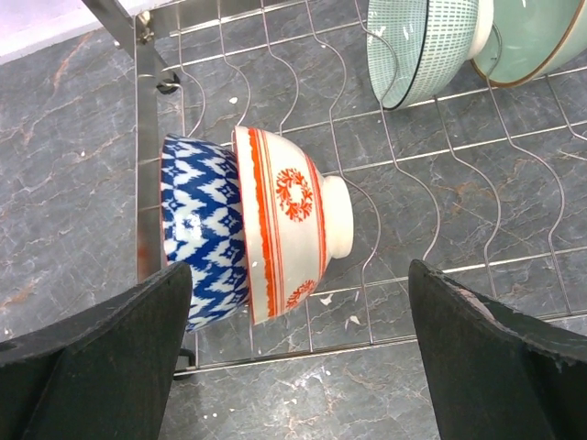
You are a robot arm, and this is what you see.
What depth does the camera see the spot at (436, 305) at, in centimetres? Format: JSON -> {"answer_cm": 11.5}
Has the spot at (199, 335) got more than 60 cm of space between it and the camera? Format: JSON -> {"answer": false}
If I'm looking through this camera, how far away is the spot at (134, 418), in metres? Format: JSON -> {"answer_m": 0.099}
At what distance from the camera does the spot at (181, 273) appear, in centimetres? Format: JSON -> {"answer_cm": 13.5}
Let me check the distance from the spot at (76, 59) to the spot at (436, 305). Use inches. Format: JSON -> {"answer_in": 18.3}
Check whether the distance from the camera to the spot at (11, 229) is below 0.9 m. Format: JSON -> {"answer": true}
